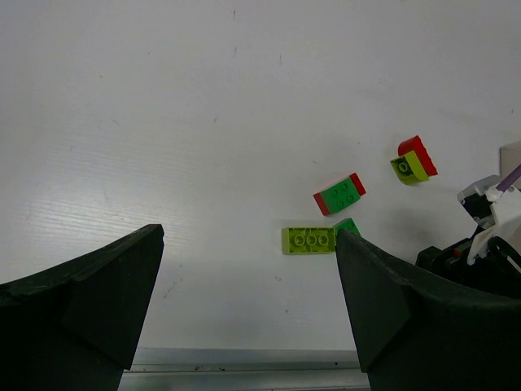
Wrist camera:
The green lego at [303, 240] doesn't move. Which direction in the frame, up or down, does the red lego at [413, 144] have to travel to reach it?
down
Would the gripper be moving away from the green brick at [340, 195] if it traveled left? Write 1 for yes and 0 for no.
1
Determine whether the gripper fingers lie to the left or right of the red lego at [413, 144] in image coordinates.
left
is the green lego at [303, 240] right of the gripper? Write 1 for yes and 0 for no.
1
Would the fingertips stop short of being level with the green brick at [340, 195] if the gripper moved 9 centimeters the way it points? Write 1 for yes and 0 for no.
1
Hey, if I nudge the gripper 26 centimeters forward, are the fingertips going to end up short of the green lego at [303, 240]? Write 1 for yes and 0 for no.
0
